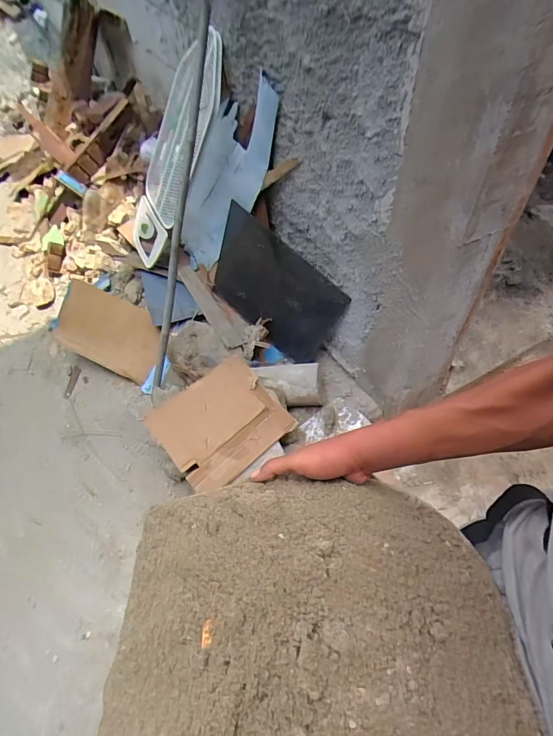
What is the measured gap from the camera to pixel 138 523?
133.3cm

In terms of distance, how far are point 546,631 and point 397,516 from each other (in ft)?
0.52

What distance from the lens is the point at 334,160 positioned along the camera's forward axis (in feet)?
3.31

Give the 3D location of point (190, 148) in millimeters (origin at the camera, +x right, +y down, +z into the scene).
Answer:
(-231, -591, 1131)

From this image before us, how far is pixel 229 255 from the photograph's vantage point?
1536 mm

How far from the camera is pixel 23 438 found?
1.54 m

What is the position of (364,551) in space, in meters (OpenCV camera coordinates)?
(0.090, 0.186, 0.428)

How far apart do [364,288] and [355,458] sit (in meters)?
0.78

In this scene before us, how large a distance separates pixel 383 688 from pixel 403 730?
0.04m

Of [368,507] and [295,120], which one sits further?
[295,120]

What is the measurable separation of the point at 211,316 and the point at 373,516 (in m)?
1.20

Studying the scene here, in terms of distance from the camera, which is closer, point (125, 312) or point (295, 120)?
point (295, 120)

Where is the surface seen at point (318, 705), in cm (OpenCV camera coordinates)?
(3.4, 26.9, 33.6)

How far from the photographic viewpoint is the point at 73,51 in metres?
1.84

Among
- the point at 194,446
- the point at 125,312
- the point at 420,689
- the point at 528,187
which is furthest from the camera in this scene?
the point at 125,312

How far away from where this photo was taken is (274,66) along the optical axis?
3.272 ft

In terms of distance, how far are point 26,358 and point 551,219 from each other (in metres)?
2.39

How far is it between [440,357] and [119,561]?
1.12 meters

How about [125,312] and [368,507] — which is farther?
[125,312]

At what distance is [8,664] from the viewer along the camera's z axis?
1136 millimetres

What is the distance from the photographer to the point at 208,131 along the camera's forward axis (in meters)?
1.26

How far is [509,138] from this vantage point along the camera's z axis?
0.67 metres

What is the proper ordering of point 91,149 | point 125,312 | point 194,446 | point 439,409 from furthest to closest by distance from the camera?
1. point 91,149
2. point 125,312
3. point 194,446
4. point 439,409
